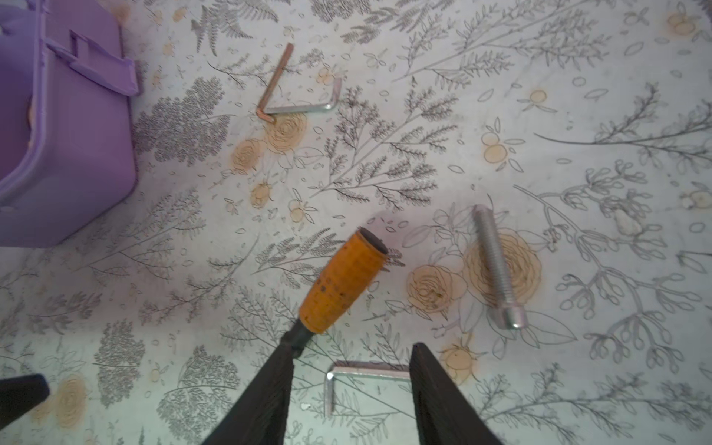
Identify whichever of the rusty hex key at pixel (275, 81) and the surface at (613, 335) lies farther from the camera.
rusty hex key at pixel (275, 81)
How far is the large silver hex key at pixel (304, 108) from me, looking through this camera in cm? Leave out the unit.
20
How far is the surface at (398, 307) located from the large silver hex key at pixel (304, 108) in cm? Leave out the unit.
16
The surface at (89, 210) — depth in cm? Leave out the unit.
24
